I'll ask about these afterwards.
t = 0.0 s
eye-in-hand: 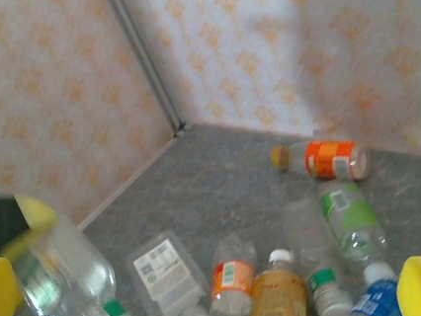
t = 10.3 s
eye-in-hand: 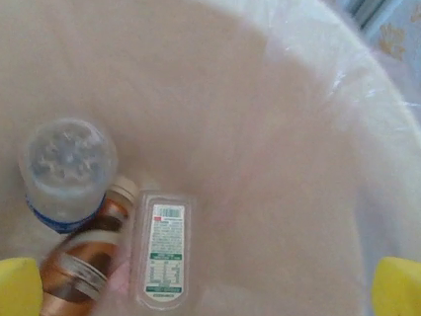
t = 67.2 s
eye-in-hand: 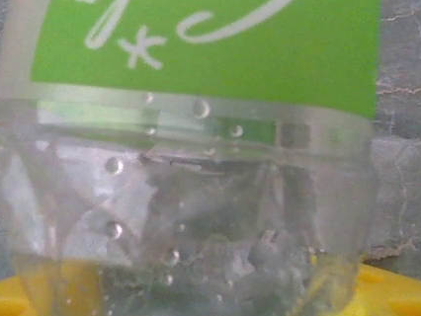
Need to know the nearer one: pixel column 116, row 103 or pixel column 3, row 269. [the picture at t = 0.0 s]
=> Pixel column 3, row 269.
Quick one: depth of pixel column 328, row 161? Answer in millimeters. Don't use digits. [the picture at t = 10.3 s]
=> One hundred sixty-six millimetres.
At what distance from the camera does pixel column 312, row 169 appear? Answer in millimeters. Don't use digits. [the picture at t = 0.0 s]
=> Six hundred twenty-seven millimetres.
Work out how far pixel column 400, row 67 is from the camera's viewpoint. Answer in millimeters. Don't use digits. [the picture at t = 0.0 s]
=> Five hundred forty-six millimetres.
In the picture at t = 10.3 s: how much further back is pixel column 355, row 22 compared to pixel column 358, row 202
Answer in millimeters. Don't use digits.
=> Three hundred thirty millimetres.
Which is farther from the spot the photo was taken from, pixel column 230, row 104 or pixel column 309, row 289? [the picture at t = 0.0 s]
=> Pixel column 230, row 104.
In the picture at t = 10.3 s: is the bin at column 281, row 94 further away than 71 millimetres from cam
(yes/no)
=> Yes.
